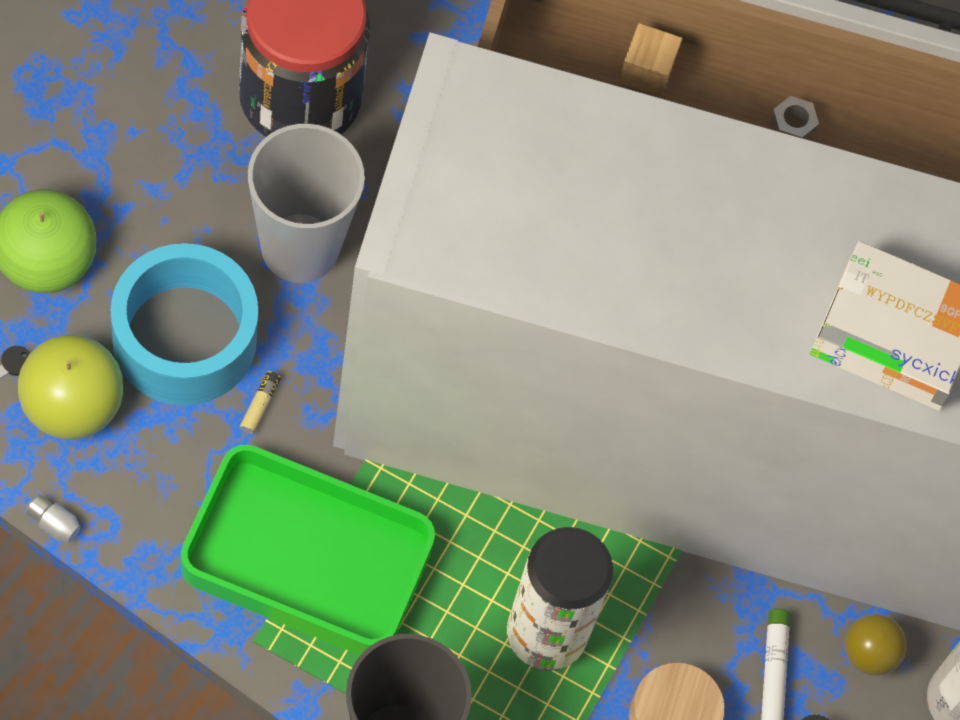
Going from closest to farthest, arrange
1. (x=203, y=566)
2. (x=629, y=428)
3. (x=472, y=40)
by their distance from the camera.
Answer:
1. (x=629, y=428)
2. (x=203, y=566)
3. (x=472, y=40)

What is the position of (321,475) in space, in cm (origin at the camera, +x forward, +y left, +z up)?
(193.7, 10.3, -7.5)

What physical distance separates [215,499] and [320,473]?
7.1 cm

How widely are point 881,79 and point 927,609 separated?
35.0cm

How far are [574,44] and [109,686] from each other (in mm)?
1146

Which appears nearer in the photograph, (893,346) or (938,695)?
(893,346)

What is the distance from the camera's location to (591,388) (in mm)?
1773

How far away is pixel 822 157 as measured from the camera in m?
1.773

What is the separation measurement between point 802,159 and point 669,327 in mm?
140

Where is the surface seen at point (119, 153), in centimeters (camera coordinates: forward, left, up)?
(204.6, 24.8, 14.2)

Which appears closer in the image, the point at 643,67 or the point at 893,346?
the point at 893,346

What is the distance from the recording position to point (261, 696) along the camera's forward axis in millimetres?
1904

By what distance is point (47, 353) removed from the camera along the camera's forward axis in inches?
75.60

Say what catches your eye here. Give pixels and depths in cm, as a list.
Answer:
- can (559,598): 180.4 cm
- block (650,60): 185.3 cm

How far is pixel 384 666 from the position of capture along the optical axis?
1844mm

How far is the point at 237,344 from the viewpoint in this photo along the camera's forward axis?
1.946 m

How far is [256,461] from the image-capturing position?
1952 millimetres

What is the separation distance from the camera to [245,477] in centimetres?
195.6
